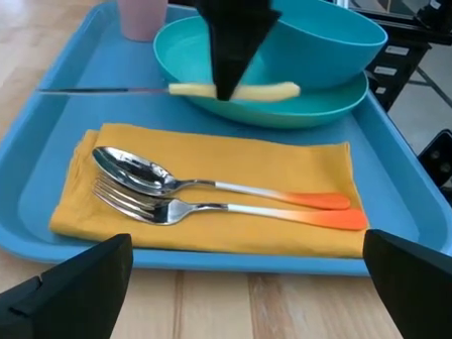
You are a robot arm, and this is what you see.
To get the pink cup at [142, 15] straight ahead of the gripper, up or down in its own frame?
Up
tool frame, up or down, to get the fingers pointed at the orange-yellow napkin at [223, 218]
Down
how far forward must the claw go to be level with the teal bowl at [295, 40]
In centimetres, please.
About 24.1cm
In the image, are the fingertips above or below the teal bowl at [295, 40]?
Below
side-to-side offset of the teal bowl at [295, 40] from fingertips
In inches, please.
2.5in to the right
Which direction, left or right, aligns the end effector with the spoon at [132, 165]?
Left
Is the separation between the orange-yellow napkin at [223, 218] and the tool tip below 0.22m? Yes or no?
Yes
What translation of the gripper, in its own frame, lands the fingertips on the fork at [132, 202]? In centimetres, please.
7.0cm to the left, 3.6cm down, 12.0cm forward
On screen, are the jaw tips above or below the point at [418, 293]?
Above
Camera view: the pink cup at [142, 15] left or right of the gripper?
Left
